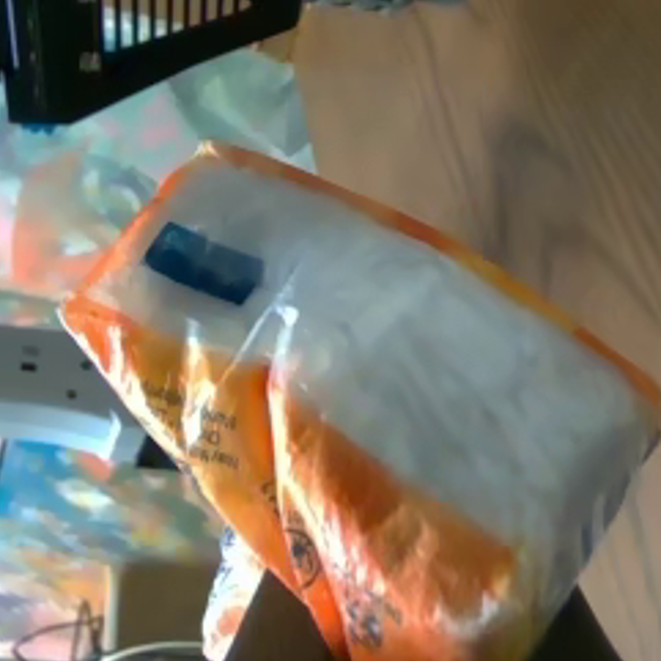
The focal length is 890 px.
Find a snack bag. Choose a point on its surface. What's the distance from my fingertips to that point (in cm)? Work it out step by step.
Where the fingertips would meet: pixel (384, 572), depth ≈ 9.5 cm
Snack bag: pixel (410, 429), depth ≈ 7.2 cm
Ahead = object depth - fingertip depth = 7.2 - 9.5 = -2.3 cm
Right of the fingertips ≈ 0.2 cm
Down from the fingertips ≈ -2.0 cm
Distance = √(ahead² + right² + down²) = √((-2.3)² + 0.2² + (-2.0)²) = 3.1 cm
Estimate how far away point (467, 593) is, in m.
0.065
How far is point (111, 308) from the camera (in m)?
0.087
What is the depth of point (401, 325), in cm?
7.7
